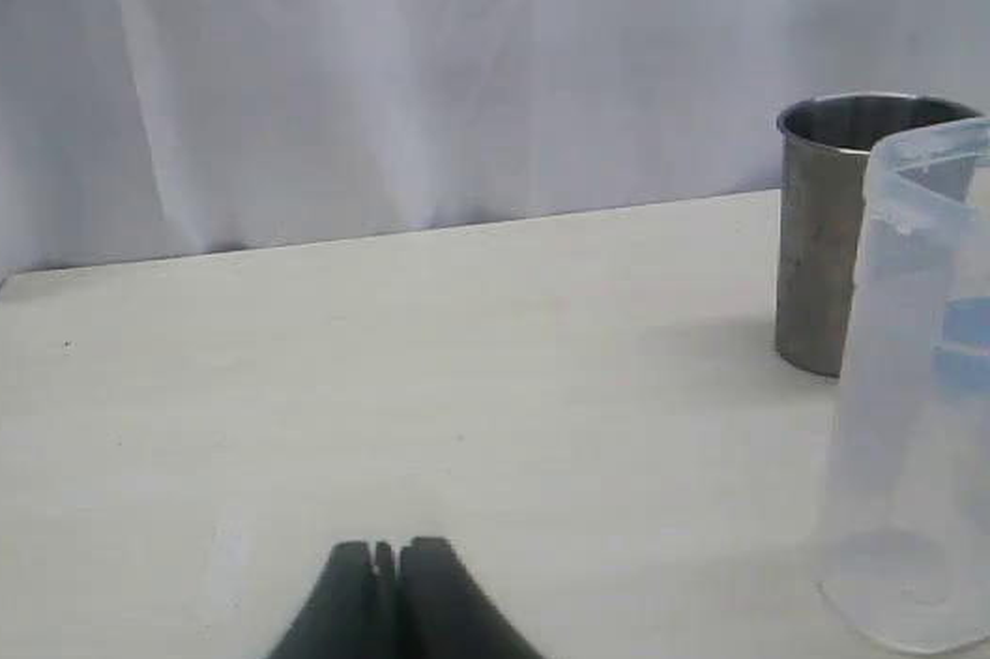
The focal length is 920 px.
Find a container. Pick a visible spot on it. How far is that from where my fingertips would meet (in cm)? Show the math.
Where the fingertips would meet: pixel (400, 648), depth: about 12.0 cm
Container: pixel (904, 519), depth: about 30.8 cm
Ahead = object depth - fingertip depth = 30.8 - 12.0 = 18.8 cm
Right of the fingertips: about 17.0 cm
Down from the fingertips: about 0.7 cm
Straight-line distance = sqrt(ahead^2 + right^2 + down^2) = sqrt(18.8^2 + 17.0^2 + 0.7^2) = 25.4 cm
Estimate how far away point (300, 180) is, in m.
0.672
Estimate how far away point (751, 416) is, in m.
0.454
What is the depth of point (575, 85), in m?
0.644
